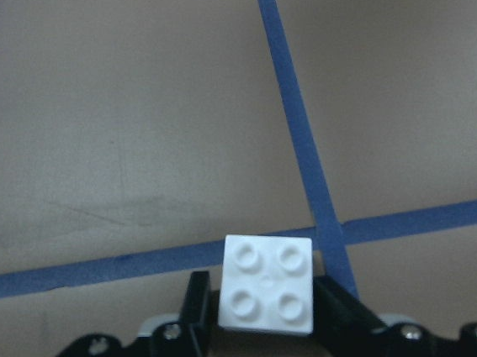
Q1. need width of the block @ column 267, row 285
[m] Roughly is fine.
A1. Something like 0.03 m.

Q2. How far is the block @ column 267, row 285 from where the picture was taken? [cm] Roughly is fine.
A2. About 13 cm.

